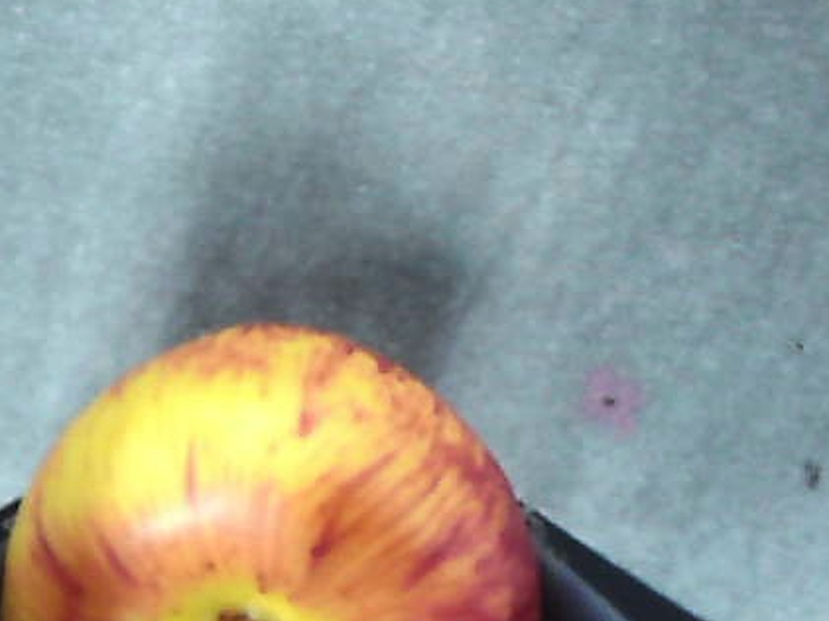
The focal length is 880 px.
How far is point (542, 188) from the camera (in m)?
0.157
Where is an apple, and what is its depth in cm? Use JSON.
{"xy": [270, 552], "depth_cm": 9.5}
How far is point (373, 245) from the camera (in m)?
0.159
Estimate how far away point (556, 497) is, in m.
0.160
